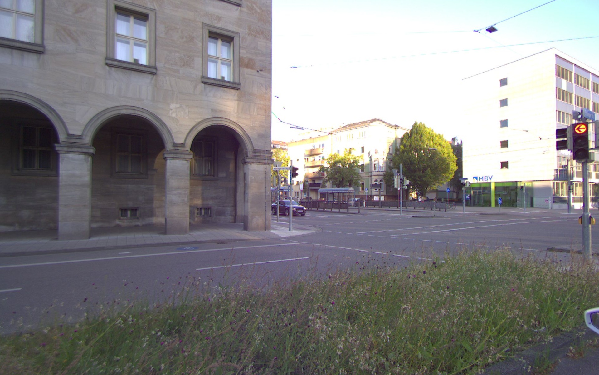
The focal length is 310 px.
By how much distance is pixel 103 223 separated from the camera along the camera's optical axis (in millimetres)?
14696

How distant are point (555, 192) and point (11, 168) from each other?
204 ft

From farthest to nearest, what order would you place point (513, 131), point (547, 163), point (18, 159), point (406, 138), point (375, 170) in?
point (375, 170), point (406, 138), point (513, 131), point (547, 163), point (18, 159)

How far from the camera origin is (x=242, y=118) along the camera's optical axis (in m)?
14.7

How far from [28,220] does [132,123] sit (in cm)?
597

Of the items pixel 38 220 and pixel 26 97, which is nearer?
pixel 26 97

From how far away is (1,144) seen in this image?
42.4 feet

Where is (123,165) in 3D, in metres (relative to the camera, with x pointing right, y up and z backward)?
(-8.97, 1.15, -15.42)

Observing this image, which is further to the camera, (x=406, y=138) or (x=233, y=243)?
(x=406, y=138)

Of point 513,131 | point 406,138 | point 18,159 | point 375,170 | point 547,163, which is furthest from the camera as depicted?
point 375,170

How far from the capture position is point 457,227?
15.9 m

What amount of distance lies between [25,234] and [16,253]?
10.7 ft

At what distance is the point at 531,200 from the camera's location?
4707cm

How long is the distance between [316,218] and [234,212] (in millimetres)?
7662

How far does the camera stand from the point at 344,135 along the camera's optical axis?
227 ft

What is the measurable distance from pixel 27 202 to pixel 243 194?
363 inches

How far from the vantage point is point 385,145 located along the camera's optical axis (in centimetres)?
6514

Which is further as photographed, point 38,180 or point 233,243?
point 38,180

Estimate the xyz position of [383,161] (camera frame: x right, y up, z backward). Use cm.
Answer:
(1666, 557, -6280)

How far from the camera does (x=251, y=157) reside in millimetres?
14765

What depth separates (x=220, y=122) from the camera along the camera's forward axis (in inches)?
556

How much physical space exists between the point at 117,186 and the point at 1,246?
5.78 m

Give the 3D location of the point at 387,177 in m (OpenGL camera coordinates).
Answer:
(16.04, 2.22, -57.84)
